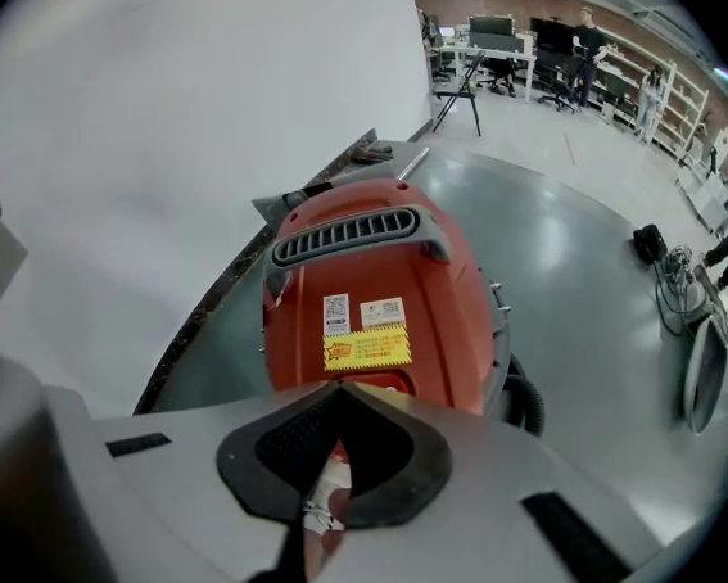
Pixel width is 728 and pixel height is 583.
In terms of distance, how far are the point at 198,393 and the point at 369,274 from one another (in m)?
0.89

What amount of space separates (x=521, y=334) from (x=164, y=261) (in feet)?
3.90

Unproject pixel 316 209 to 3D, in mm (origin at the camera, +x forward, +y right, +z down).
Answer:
(196, -50, -88)

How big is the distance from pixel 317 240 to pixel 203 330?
0.92m

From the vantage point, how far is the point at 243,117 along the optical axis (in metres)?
0.48

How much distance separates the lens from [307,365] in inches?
5.49

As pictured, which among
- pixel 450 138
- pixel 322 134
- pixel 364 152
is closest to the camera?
pixel 322 134

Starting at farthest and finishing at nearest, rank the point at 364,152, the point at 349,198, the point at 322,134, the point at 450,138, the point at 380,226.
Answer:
the point at 450,138, the point at 364,152, the point at 322,134, the point at 349,198, the point at 380,226

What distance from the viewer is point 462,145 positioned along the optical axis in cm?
139.5

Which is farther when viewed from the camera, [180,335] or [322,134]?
[322,134]

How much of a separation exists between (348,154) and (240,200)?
68.1 centimetres

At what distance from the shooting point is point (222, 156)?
50.8cm

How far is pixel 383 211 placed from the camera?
0.14 metres

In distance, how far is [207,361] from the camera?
2.077ft

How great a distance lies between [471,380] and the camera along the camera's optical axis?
0.402ft

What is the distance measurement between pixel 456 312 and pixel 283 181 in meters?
0.92

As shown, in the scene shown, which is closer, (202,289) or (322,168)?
(202,289)

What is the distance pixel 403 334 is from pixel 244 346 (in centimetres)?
72.8

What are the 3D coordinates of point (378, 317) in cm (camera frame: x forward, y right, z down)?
(14.6, 1.1, 2.0)

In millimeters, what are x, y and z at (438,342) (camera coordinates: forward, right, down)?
(137, 55, 37)

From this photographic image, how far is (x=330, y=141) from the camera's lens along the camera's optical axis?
33.63 inches

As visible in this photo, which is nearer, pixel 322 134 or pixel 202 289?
pixel 202 289

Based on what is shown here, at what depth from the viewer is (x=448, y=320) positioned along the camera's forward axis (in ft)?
0.45
